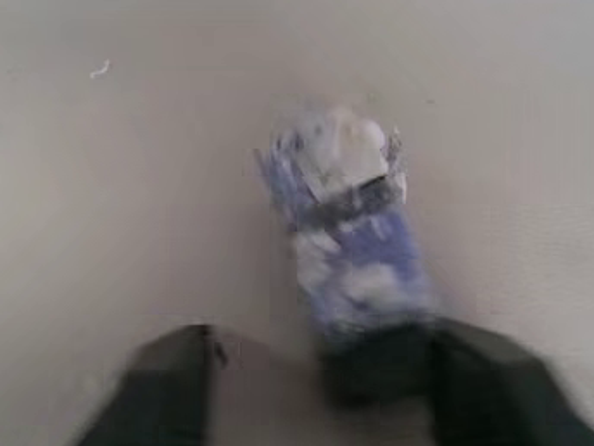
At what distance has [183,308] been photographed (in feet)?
0.35

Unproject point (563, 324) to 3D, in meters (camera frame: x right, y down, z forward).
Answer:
(0.043, 0.016, 0.109)

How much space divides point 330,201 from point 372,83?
0.04 m

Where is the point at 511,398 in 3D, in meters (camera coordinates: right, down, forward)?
(0.023, 0.019, 0.071)

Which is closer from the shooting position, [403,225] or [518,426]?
[518,426]

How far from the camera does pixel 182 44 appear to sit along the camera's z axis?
132 millimetres

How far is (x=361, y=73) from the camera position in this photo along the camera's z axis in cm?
13.1

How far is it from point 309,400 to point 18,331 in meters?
0.05

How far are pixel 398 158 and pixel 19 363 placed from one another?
0.237ft

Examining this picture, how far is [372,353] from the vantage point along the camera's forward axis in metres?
0.10

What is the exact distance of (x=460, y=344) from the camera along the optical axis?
0.273 ft

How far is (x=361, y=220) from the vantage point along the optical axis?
3.83 inches

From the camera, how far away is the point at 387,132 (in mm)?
124

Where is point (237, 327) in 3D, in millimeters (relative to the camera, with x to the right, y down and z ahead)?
(-10, 17, 107)

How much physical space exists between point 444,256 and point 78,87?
0.07m

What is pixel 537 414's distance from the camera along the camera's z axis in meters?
0.07

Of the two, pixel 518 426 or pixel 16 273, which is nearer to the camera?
pixel 518 426

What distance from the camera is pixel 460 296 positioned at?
0.11 metres

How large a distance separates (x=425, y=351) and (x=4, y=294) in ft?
0.22

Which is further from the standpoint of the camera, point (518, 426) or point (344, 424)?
point (344, 424)
